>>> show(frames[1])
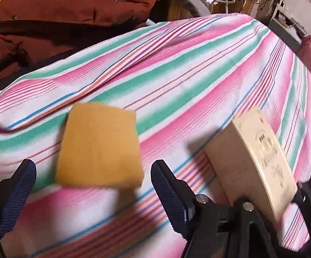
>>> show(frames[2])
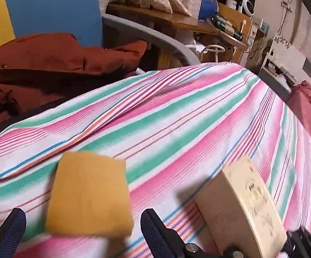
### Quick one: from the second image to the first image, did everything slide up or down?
Up

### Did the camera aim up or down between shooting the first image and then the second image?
Up

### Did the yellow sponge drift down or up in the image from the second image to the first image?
Up

